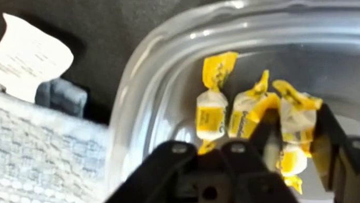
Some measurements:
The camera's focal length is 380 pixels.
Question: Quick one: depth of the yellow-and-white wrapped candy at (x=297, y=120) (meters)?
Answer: 0.152 m

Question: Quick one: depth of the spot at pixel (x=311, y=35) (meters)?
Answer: 0.156 m

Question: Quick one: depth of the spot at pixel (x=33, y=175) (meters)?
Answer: 0.208 m

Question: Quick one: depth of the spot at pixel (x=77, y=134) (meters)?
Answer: 0.184 m

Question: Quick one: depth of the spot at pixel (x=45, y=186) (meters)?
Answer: 0.210 m

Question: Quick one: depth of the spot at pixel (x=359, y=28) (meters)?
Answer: 0.150 m

